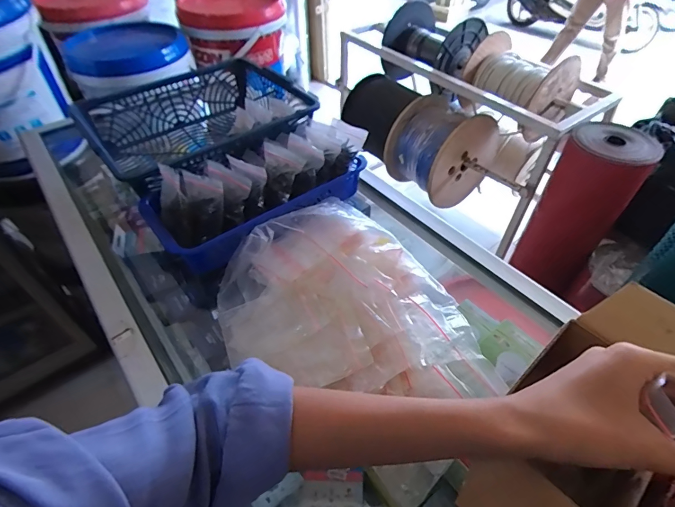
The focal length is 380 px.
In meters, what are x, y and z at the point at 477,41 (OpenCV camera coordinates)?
(0.524, -0.791, 1.425)

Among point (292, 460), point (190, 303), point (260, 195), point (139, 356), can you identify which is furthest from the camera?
point (190, 303)

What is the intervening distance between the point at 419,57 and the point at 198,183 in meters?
1.407

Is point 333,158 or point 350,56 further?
point 350,56

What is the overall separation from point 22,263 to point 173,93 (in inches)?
36.82

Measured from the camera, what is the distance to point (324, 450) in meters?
0.248

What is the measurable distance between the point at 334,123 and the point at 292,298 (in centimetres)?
26.3

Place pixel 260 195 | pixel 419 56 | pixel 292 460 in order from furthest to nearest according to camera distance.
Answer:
pixel 419 56 > pixel 260 195 > pixel 292 460

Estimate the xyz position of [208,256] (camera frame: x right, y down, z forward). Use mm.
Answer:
(-138, 3, 406)

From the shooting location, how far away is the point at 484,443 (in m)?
0.214

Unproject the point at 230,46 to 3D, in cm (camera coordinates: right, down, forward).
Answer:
(-31.4, -60.6, 111.6)

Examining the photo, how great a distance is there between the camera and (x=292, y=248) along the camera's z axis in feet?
1.446

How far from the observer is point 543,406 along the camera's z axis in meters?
0.209

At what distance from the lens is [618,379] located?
21.0 centimetres

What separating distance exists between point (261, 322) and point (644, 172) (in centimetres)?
115.3

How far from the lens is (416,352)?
33.0 centimetres

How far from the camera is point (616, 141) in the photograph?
3.442 feet

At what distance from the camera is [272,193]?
0.459m

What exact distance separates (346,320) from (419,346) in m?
0.070

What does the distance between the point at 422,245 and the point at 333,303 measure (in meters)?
0.598

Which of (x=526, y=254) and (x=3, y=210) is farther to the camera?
(x=526, y=254)

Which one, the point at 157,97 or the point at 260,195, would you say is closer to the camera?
the point at 260,195

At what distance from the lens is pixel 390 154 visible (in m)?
1.401
